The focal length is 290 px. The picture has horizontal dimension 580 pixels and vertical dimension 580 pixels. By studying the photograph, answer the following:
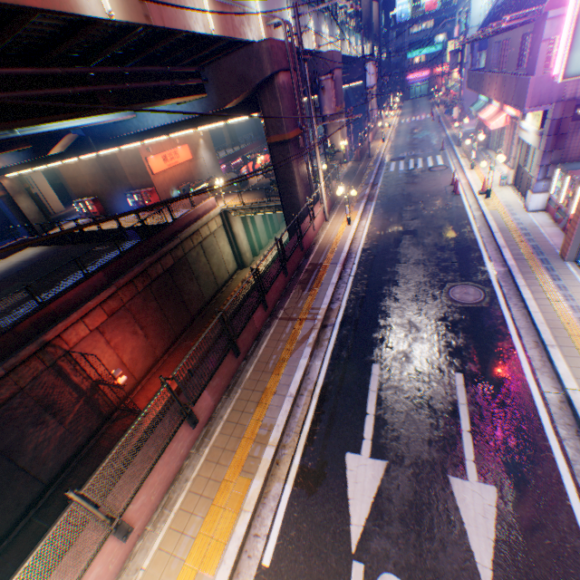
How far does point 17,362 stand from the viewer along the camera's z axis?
1236 cm

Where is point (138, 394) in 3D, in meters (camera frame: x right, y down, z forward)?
(-9.26, 6.38, 17.69)

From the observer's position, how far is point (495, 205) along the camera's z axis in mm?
14930

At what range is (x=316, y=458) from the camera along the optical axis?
6.72 meters

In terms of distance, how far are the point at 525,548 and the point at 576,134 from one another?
578 inches

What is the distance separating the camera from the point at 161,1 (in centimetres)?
894

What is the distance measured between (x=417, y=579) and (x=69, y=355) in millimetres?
16312

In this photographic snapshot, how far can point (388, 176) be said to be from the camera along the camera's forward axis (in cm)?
2384

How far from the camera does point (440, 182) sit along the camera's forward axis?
2000cm

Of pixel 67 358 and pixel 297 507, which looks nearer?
pixel 297 507

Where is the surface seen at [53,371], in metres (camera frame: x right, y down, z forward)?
(-11.24, 3.86, 13.81)

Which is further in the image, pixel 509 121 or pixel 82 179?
pixel 82 179

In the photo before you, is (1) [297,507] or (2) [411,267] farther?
(2) [411,267]

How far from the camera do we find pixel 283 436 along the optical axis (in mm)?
7297

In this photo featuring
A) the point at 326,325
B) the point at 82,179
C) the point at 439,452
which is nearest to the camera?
the point at 439,452

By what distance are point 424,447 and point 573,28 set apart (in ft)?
32.9

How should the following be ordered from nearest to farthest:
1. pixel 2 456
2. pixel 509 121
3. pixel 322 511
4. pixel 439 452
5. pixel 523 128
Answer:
pixel 322 511 < pixel 439 452 < pixel 2 456 < pixel 523 128 < pixel 509 121

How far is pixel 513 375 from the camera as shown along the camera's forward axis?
24.2 ft

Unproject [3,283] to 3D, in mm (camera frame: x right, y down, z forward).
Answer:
(-20662, -490, 20891)

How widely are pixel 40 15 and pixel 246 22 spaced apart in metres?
10.1

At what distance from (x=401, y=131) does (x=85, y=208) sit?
4105 cm

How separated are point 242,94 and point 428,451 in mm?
17680

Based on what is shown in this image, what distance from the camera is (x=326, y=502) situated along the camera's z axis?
19.5 feet
